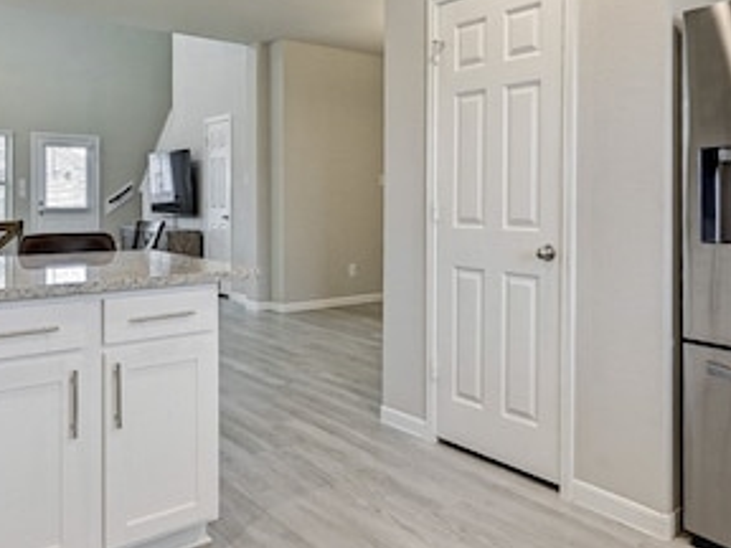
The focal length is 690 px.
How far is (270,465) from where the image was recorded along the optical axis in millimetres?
3063

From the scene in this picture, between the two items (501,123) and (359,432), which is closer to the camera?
(501,123)

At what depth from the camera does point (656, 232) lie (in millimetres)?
2304

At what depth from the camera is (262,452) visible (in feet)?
10.5

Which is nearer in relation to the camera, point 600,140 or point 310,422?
point 600,140

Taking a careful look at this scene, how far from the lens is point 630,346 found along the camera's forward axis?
95.0 inches

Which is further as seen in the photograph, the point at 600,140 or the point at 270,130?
the point at 270,130

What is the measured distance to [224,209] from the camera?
25.7ft

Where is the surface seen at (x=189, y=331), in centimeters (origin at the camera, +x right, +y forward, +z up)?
(-54, 220, -17)

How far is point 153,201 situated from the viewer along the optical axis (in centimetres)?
943

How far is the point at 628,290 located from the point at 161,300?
1.56 m

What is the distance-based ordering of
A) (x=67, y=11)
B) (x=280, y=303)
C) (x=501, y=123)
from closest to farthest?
(x=501, y=123)
(x=67, y=11)
(x=280, y=303)

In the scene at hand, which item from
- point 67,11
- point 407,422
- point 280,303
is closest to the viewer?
point 407,422

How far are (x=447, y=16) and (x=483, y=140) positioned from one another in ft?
2.04

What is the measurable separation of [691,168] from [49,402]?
205 cm

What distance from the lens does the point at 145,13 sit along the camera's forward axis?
6032mm

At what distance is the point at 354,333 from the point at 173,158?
4102 millimetres

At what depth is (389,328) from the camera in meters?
3.55

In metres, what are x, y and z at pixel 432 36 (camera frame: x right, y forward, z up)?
(0.32, 3.14, 1.11)

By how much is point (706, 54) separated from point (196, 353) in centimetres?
187

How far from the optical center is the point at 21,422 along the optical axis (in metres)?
1.94

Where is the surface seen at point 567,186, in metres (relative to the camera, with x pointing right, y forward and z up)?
(0.78, 2.58, 0.34)

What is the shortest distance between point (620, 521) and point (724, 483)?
44 cm
